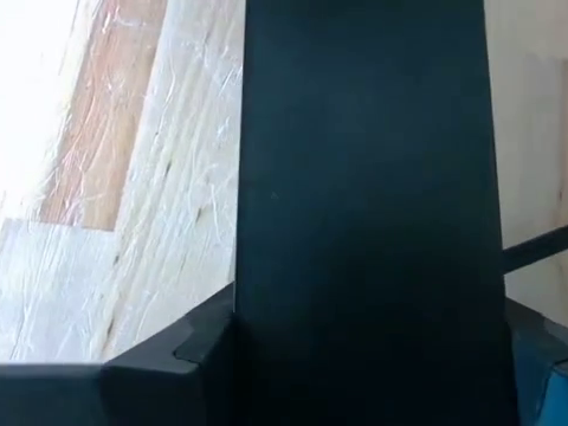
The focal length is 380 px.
Check whether the distance from the camera to the table at (1, 141) is below 30 cm. Yes
distance the table at (1, 141) and point (233, 98)
In cm, please. Round it. About 9 cm
Depth to point (253, 95), please. In cm, please. Round it. About 8 cm
How far into the scene is point (312, 68), counting from the camera (cm)? Round it. About 8 cm
